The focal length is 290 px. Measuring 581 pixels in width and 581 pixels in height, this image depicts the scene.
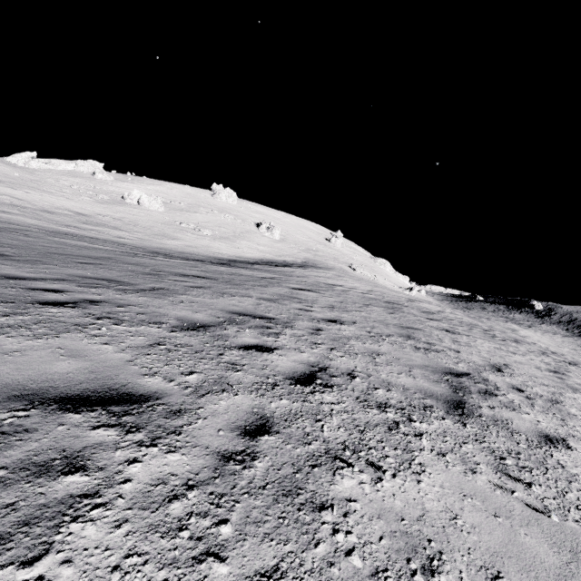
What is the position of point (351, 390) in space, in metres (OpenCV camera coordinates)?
(0.80, 1.31, 3.79)

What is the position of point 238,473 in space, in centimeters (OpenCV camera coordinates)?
(-36, 128, 203)

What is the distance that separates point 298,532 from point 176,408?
1414 millimetres

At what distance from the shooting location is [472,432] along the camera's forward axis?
3430mm

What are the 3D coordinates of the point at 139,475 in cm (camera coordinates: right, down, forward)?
(-95, 116, 183)

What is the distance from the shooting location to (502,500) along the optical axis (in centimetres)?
239

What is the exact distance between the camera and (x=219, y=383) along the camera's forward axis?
3.19 meters

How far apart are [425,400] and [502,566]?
2303mm

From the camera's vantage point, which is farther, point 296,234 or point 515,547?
point 296,234

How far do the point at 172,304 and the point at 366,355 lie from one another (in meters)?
4.01

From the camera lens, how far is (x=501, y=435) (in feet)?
11.6

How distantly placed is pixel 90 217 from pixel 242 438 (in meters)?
43.6

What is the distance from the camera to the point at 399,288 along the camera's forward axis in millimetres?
70438

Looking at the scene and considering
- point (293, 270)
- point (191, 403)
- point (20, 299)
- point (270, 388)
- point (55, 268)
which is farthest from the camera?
point (293, 270)

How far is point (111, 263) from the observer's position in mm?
10539

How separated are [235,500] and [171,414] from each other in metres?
0.98

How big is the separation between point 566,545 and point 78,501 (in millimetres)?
3254

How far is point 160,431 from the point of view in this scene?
7.38 feet

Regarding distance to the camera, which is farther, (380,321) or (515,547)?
(380,321)

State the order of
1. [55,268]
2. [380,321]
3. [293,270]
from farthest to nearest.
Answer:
[293,270], [380,321], [55,268]

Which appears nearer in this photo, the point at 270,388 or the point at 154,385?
the point at 154,385

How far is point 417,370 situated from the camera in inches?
208

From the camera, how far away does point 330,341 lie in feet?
19.2
